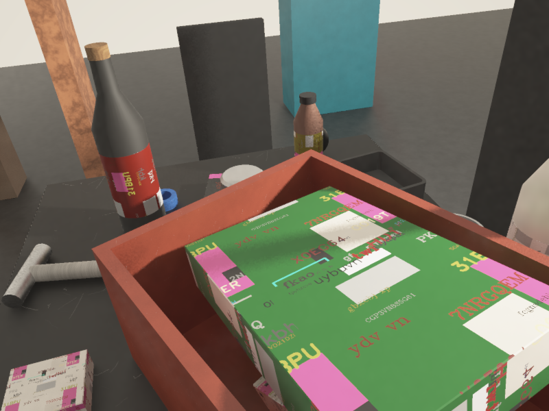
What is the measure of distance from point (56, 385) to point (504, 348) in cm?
43.6

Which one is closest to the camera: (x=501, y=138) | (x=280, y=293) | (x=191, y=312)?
(x=280, y=293)

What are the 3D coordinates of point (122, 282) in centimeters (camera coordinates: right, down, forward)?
(-13.5, 6.9, 39.0)

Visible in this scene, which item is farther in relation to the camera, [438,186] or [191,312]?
[438,186]

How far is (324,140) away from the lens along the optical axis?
89.8 centimetres

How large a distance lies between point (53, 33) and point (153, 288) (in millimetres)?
1281

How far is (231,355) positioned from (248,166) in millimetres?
273

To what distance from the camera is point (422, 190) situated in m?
0.743

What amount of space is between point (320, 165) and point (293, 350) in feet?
0.996

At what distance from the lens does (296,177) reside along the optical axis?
56.8 centimetres

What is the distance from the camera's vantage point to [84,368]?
0.484m

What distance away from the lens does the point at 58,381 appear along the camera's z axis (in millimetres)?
472

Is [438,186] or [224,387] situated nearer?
[224,387]

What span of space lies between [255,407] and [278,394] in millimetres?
151

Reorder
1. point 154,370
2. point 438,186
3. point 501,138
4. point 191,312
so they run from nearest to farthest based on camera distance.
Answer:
point 154,370 → point 191,312 → point 501,138 → point 438,186

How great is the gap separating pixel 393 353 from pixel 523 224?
0.816 feet

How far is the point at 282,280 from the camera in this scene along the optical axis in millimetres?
378

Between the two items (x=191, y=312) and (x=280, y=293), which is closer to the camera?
(x=280, y=293)

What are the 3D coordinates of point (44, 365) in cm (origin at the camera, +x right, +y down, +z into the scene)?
(-25.8, 18.0, 49.1)

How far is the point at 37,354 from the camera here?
539 millimetres

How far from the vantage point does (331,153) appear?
0.937 metres

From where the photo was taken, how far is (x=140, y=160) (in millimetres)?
660

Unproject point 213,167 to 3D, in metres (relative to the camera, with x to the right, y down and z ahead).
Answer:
(-0.127, -0.080, 0.914)
